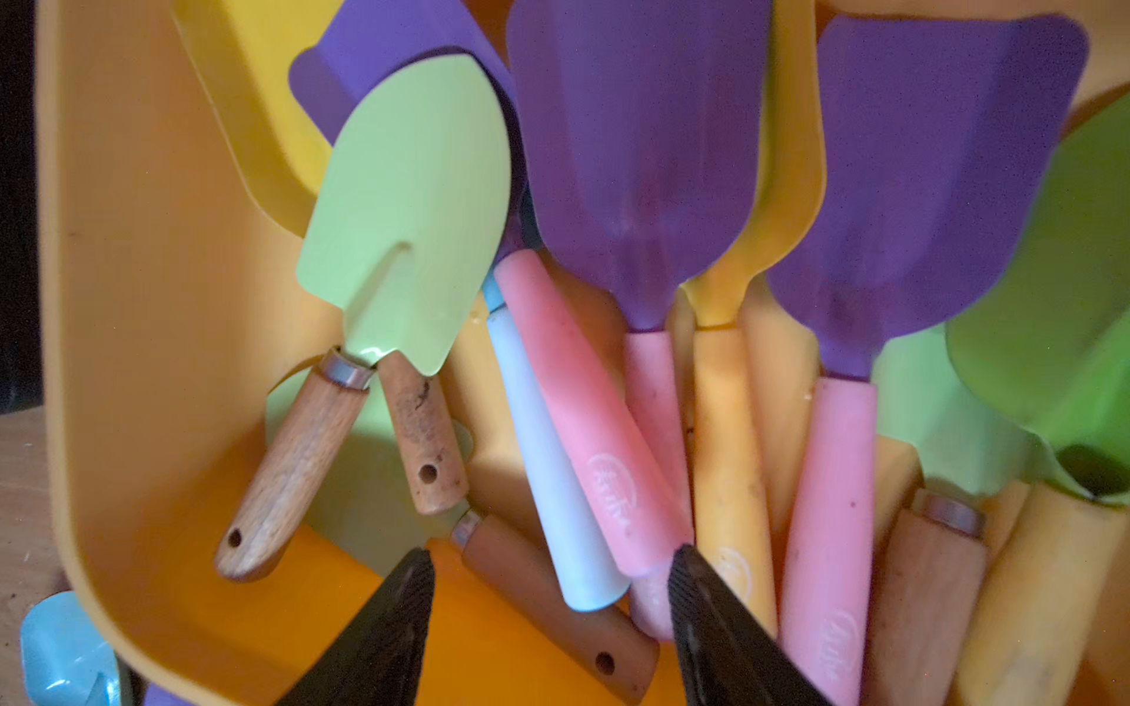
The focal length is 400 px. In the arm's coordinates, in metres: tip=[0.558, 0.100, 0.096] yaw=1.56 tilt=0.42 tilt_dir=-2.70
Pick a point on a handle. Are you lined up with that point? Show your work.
Handle: at (826, 584)
Going straight down, the gripper lands at: (577, 496)
Gap right in the picture ≈ 0.080 m
Gap up in the picture ≈ -0.023 m
Picture right, in the arm's axes = (cos(yaw), sin(yaw)) = (cos(1.56), sin(1.56)) = (0.011, 1.000)
Picture up, in the arm's axes = (-sin(yaw), cos(yaw)) = (-1.000, 0.011)
Move = gap right × picture right + gap up × picture up = 0.080 × (0.011, 1.000) + (-0.023) × (-1.000, 0.011) = (0.024, 0.080) m
New position = tip + move = (0.558, 0.100) + (0.024, 0.080) = (0.582, 0.180) m
Length of the move = √(0.024² + 0.080²) = 0.084 m
Lined up (within 0.02 m)? 0.084 ≥ 0.02, so no
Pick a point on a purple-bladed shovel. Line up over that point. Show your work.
Purple-bladed shovel: at (637, 77)
Going straight down, the gripper lands at: (577, 496)
Gap right in the picture ≈ 0.017 m
Gap up in the picture ≈ 0.122 m
Picture right, in the arm's axes = (cos(yaw), sin(yaw)) = (cos(1.56), sin(1.56)) = (0.011, 1.000)
Picture up, in the arm's axes = (-sin(yaw), cos(yaw)) = (-1.000, 0.011)
Move = gap right × picture right + gap up × picture up = 0.017 × (0.011, 1.000) + 0.122 × (-1.000, 0.011) = (-0.122, 0.018) m
New position = tip + move = (0.558, 0.100) + (-0.122, 0.018) = (0.436, 0.118) m
Length of the move = √((-0.122)² + 0.018²) = 0.123 m
Lined up to begin with (within 0.02 m)? 0.123 ≥ 0.02, so no
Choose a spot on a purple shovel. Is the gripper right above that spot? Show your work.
Purple shovel: at (947, 99)
Going straight down, the gripper lands at: (577, 496)
Gap right in the picture ≈ 0.101 m
Gap up in the picture ≈ 0.113 m
Picture right, in the arm's axes = (cos(yaw), sin(yaw)) = (cos(1.56), sin(1.56)) = (0.011, 1.000)
Picture up, in the arm's axes = (-sin(yaw), cos(yaw)) = (-1.000, 0.011)
Move = gap right × picture right + gap up × picture up = 0.101 × (0.011, 1.000) + 0.113 × (-1.000, 0.011) = (-0.112, 0.102) m
New position = tip + move = (0.558, 0.100) + (-0.112, 0.102) = (0.446, 0.202) m
Length of the move = √((-0.112)² + 0.102²) = 0.151 m
Lined up (within 0.02 m)? 0.151 ≥ 0.02, so no
